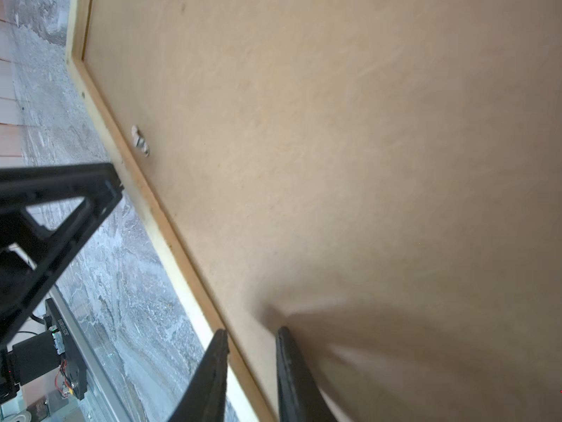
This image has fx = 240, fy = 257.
When you look at this photo, can you tell me which of the two, pixel <365, 149> or pixel <43, 283>, is positioned farther away from the camera that took it?
A. pixel <43, 283>
B. pixel <365, 149>
=> A
When you look at this photo, can you tell me which of the two, pixel <374, 57> or pixel <19, 287>, is positioned farther away from the camera that took it?
A. pixel <374, 57>
B. pixel <19, 287>
=> B
When you look at this photo, can you tell me which of the two, pixel <271, 382> or pixel <310, 125>, is positioned farther away from the camera that took it?
A. pixel <271, 382>
B. pixel <310, 125>
=> A
Depth estimate for pixel <42, 178>, please.
A. 9.2 cm
B. 38.9 cm
C. 18.9 cm
D. 4.4 cm
=> A
